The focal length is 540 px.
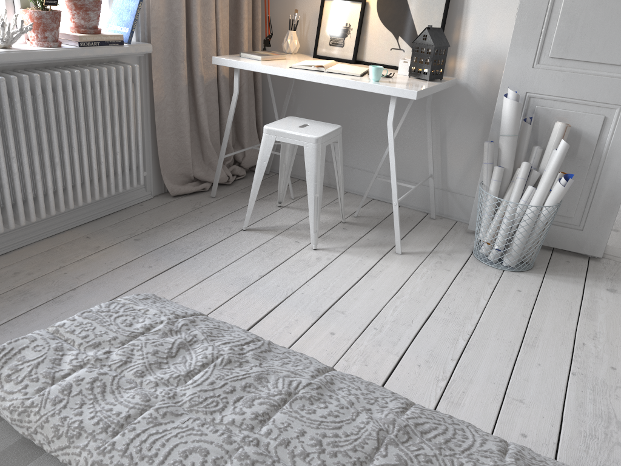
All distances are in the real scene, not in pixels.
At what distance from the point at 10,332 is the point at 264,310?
2.84 ft

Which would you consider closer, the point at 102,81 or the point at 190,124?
the point at 102,81

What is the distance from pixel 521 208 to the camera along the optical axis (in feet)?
8.22

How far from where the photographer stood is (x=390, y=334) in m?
1.98

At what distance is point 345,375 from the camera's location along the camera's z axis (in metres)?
0.87

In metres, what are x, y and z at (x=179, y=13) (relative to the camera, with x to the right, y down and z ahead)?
(-0.65, -1.07, 2.64)

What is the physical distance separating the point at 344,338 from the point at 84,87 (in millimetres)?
1528

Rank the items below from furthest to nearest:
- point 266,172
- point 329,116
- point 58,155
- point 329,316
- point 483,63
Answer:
point 266,172 → point 329,116 → point 483,63 → point 58,155 → point 329,316

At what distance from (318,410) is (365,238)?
2.03m

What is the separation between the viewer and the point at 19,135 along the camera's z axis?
209 cm

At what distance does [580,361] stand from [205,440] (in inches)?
66.3

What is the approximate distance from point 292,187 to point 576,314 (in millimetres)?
1629

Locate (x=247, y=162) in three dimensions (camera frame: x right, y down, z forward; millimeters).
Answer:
(-396, -430, 3364)

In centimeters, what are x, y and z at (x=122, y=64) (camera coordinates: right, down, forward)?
(-87, -77, 249)

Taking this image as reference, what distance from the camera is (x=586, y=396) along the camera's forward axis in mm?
1756

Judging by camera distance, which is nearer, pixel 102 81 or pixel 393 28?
pixel 102 81

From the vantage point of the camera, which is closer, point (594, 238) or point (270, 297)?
point (270, 297)

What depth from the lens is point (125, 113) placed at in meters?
2.52

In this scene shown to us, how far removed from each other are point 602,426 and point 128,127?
2284 mm

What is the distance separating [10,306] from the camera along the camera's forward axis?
6.35ft

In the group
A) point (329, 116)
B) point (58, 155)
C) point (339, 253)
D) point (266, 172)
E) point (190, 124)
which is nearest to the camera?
point (58, 155)

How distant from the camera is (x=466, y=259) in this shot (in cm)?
262

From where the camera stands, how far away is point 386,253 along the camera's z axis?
2603 mm
